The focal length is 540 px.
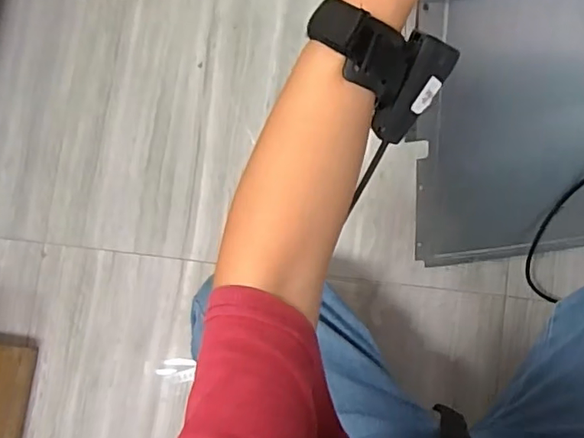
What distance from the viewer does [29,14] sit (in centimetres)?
112.5

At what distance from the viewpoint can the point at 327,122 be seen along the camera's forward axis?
0.30 meters

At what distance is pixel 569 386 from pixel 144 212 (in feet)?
2.40

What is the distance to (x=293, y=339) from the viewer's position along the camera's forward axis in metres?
0.29

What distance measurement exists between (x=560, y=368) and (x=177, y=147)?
723 mm

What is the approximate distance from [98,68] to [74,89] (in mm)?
59

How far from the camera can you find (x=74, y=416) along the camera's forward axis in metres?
0.96

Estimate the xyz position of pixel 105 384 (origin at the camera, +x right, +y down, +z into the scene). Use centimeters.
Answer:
(-32.5, 29.4, 96.9)

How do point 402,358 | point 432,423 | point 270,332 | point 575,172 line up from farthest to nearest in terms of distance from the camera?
point 402,358 → point 575,172 → point 432,423 → point 270,332

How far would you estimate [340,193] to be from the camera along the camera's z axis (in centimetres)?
32.7

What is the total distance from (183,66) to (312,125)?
0.78 m

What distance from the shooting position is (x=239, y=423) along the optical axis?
10.22 inches

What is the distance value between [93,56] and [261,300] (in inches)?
36.19

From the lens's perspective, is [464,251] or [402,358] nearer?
[464,251]

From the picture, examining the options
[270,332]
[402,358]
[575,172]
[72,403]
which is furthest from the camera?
[72,403]

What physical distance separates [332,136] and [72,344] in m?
0.83

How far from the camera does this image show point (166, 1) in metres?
1.06

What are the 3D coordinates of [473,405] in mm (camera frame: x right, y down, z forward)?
(290, 297, 816)

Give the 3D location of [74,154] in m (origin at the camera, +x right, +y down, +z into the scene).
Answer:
(-0.386, -0.114, 1.029)

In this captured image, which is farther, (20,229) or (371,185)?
(20,229)

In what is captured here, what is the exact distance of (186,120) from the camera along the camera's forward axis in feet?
3.31

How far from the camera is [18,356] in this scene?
0.94 metres

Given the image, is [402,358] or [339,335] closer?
[339,335]
